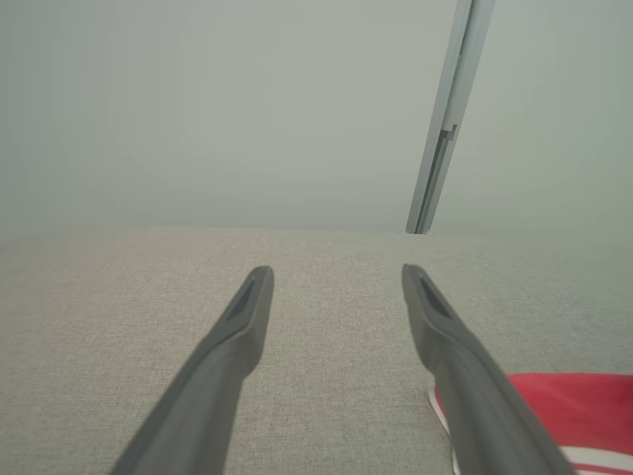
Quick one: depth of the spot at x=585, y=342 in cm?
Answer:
Approximately 27.6 centimetres
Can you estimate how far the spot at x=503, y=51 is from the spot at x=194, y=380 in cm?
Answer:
Approximately 81.2 centimetres
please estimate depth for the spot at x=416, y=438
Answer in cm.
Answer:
Approximately 19.3 centimetres
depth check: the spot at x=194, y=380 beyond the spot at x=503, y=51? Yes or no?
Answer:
No
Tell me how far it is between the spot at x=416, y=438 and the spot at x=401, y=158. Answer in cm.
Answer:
Approximately 61.7 centimetres
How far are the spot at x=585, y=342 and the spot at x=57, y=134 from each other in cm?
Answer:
Approximately 86.0 centimetres
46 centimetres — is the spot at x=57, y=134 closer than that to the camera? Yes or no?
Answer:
No
